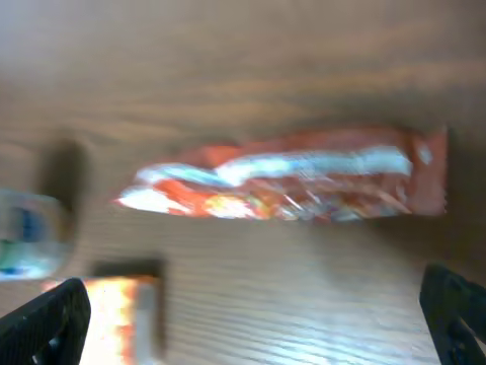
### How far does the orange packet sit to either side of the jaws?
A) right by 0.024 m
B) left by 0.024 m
A

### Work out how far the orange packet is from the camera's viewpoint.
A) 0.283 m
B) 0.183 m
B

